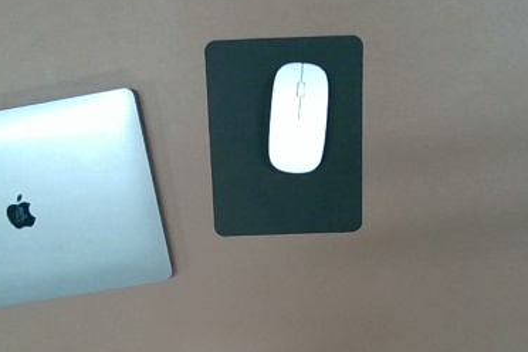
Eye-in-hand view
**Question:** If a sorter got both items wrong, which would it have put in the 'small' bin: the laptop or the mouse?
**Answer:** the laptop

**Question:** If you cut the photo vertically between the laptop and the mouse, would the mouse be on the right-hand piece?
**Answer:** yes

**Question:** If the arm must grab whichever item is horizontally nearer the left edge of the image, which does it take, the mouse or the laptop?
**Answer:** the laptop

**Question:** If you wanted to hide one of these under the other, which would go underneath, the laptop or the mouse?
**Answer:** the mouse

